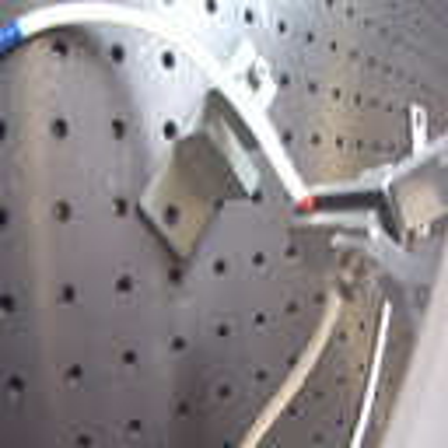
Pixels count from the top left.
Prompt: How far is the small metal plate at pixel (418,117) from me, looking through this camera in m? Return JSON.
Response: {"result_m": 0.300}

